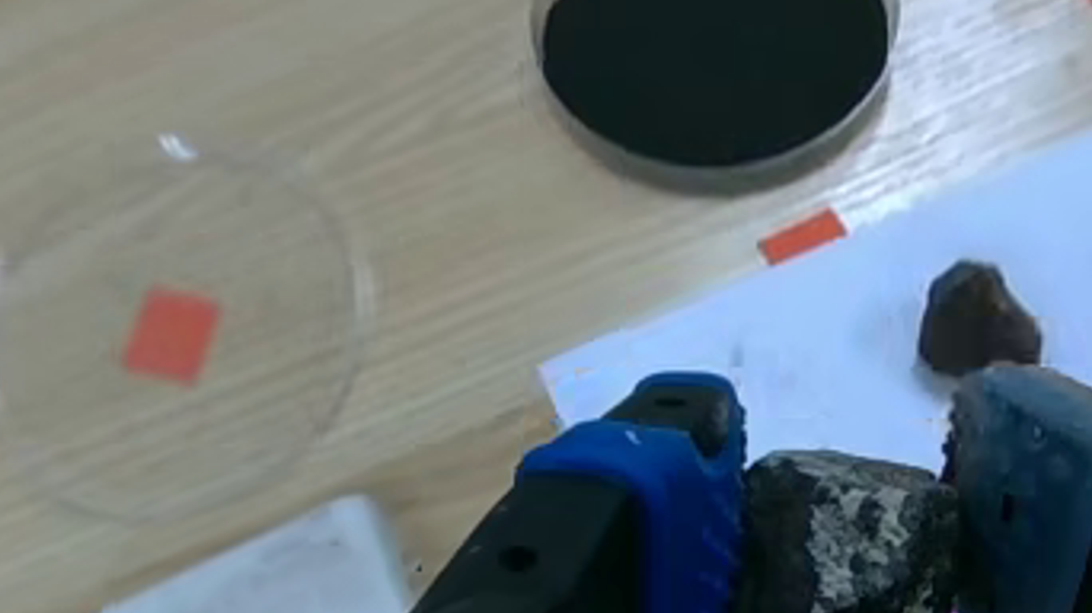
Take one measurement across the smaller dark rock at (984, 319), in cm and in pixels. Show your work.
Physical size ≈ 2.3 cm
Edges: (921, 319), (1032, 319)
Apparent size = 1032 − 921 = 111 px
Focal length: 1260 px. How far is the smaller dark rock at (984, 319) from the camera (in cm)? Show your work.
Depth = focal length × physical size / apparent size = 1260 × 2.3 / 111 = 26.1 cm
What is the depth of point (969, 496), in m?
0.134
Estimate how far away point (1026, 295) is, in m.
0.281
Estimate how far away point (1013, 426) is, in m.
0.124
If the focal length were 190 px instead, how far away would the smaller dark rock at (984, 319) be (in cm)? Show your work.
Depth = focal length × physical size / apparent size = 190 × 2.3 / 111 = 3.9 cm
